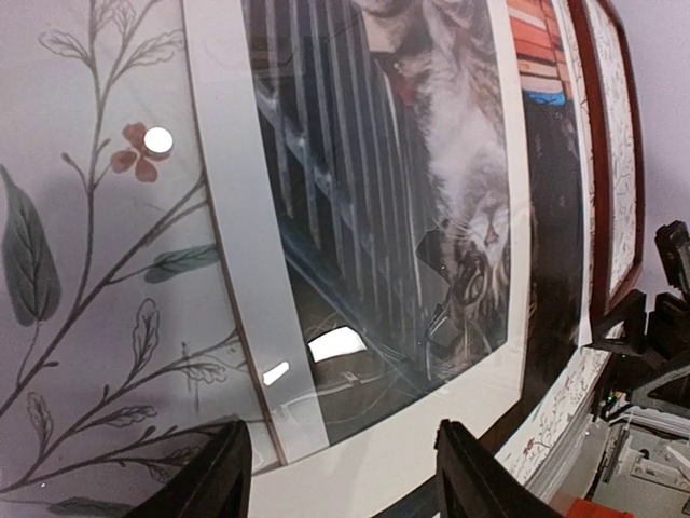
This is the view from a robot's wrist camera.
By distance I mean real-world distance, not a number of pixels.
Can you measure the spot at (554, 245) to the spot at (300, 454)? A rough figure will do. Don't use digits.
Twenty centimetres.
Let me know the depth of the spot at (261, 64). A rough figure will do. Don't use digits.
Nine centimetres.
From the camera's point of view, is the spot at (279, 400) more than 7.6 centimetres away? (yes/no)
Yes.
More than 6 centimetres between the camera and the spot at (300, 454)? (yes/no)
Yes.
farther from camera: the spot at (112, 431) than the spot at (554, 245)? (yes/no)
No.
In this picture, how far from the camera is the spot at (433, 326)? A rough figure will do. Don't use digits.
Fourteen centimetres.
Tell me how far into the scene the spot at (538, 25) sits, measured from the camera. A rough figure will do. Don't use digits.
Nineteen centimetres.
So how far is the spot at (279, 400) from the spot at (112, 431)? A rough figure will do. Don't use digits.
Five centimetres.
